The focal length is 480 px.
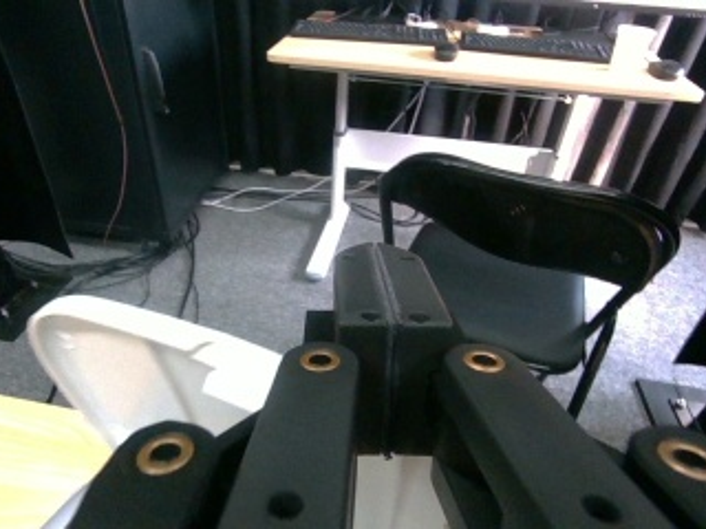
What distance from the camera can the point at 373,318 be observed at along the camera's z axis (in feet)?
0.270

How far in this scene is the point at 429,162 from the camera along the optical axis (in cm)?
67.2

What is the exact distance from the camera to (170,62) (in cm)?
143.5

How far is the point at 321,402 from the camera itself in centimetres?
6.4

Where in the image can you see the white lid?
(146, 364)

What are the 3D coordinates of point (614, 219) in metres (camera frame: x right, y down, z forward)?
(0.334, -0.058, 0.631)

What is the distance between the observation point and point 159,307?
4.825 feet

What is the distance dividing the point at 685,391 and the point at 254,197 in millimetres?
1619

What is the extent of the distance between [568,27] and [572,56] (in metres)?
0.311

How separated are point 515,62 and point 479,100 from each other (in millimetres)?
582

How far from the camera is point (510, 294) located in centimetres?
96.7

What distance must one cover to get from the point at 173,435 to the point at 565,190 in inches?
25.20

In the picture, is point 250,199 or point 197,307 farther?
point 250,199

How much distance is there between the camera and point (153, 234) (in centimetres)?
159.9

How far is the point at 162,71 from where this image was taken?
54.65 inches

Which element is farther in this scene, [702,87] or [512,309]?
[702,87]

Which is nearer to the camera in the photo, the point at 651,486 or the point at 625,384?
the point at 651,486

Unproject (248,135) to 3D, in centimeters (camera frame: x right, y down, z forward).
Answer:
(-45.8, -56.3, 206.6)
